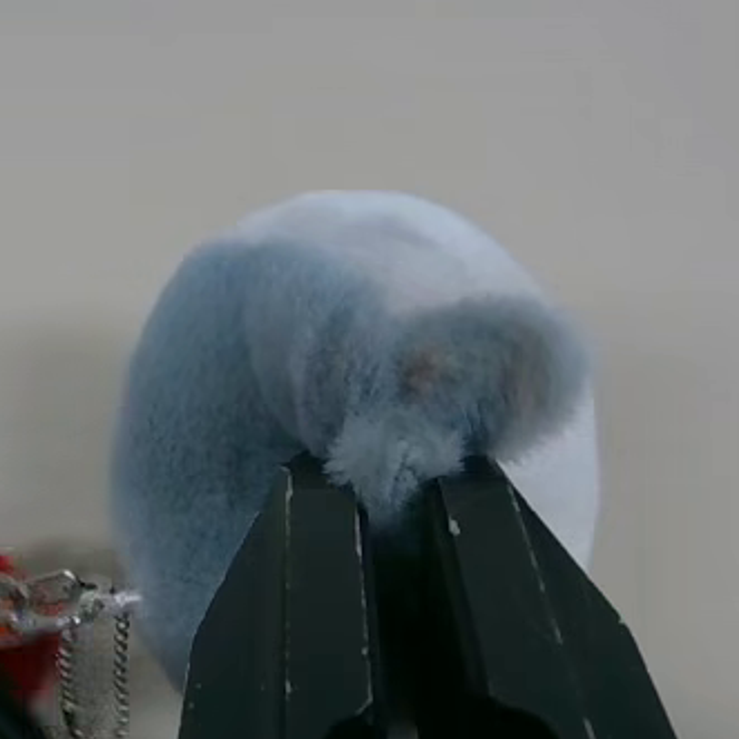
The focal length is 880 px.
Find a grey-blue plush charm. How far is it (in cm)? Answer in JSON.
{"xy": [358, 329], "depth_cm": 8.5}
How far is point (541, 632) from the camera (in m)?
0.065
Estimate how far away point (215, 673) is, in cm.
6.4
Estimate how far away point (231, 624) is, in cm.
6.7
